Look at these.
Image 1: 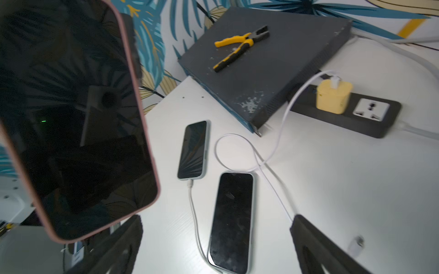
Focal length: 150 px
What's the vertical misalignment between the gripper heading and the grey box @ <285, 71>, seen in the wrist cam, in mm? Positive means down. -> -55
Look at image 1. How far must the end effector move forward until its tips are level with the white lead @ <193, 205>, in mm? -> 166
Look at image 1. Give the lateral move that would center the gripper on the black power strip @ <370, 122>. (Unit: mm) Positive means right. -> 234
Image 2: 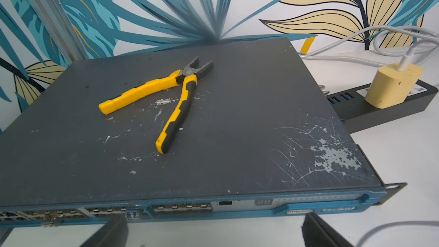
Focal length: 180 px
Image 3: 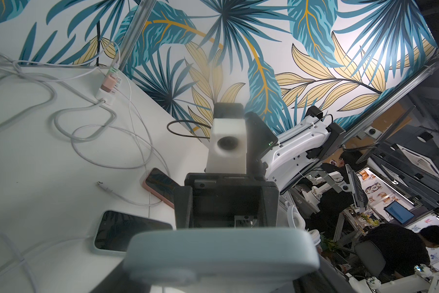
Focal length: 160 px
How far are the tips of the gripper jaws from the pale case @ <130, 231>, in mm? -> 304
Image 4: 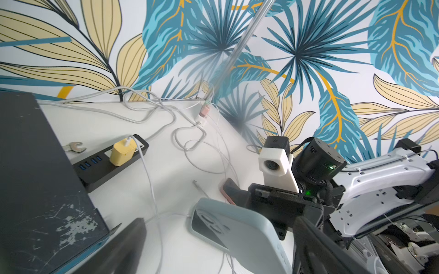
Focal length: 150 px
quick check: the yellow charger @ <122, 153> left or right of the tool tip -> left
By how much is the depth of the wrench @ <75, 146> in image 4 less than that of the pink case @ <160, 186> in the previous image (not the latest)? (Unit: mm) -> 121
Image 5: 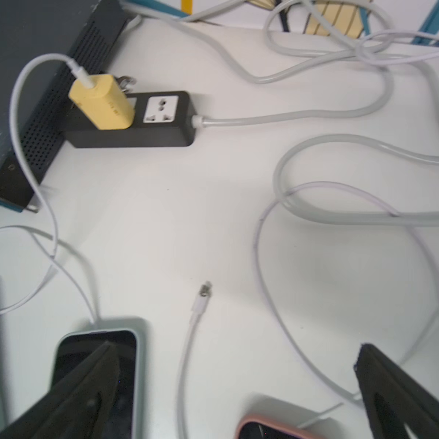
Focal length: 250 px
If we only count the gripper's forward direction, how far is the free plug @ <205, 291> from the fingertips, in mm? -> 108
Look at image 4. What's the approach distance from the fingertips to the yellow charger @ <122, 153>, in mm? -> 191
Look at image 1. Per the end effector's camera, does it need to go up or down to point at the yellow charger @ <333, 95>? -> up
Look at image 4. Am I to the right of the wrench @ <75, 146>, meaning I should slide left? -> yes
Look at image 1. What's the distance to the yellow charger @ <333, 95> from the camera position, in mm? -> 240
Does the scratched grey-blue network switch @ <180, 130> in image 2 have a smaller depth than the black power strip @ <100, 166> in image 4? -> yes
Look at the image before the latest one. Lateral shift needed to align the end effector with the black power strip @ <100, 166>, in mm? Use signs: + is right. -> -234
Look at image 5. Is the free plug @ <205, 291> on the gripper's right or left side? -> left
